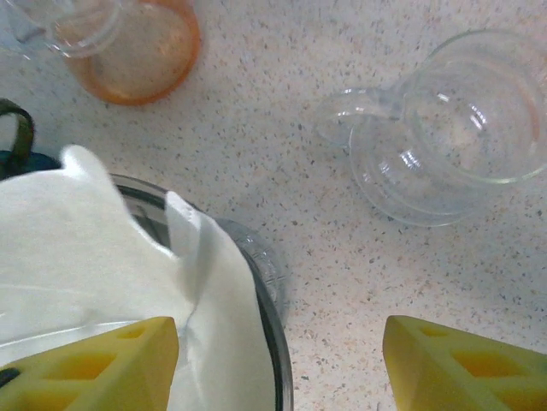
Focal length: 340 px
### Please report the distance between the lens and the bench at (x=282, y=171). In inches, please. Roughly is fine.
Roughly 10 in

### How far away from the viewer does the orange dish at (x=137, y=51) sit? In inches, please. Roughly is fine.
Roughly 11 in

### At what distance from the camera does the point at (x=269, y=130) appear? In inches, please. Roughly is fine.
Roughly 10 in

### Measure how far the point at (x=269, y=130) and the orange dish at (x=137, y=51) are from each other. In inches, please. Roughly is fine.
Roughly 5 in

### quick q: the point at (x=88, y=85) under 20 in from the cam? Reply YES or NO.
YES

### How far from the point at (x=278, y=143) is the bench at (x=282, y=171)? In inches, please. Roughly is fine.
Roughly 1 in

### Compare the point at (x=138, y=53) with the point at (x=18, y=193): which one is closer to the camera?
The point at (x=18, y=193)

